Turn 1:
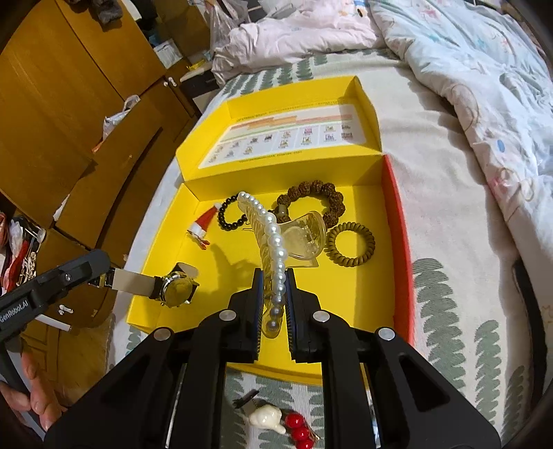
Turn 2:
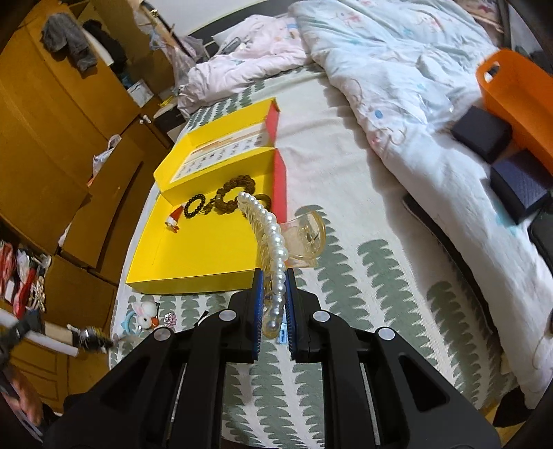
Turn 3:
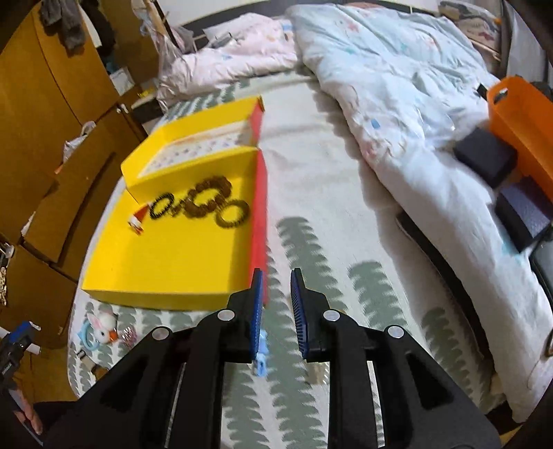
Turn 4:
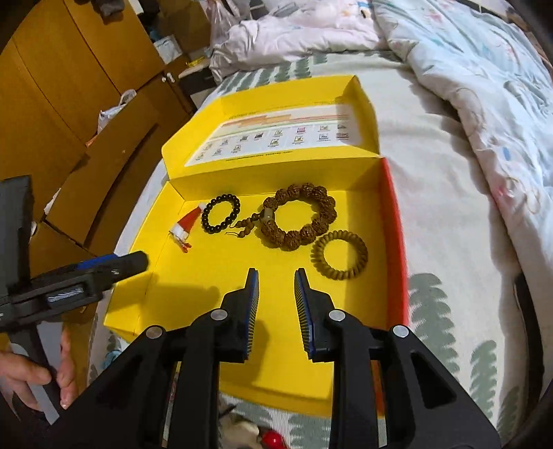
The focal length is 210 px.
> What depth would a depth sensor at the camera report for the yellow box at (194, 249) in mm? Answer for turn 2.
399 millimeters.
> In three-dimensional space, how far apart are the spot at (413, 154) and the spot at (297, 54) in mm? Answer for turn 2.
823 millimeters.
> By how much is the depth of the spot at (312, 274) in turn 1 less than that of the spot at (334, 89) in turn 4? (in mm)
148 millimeters.
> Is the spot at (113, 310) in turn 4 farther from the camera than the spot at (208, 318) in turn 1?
Yes.
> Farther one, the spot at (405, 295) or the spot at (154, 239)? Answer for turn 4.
The spot at (154, 239).
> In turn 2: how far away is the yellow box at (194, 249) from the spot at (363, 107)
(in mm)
457 millimeters.
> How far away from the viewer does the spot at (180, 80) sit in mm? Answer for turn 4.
1219 millimeters.
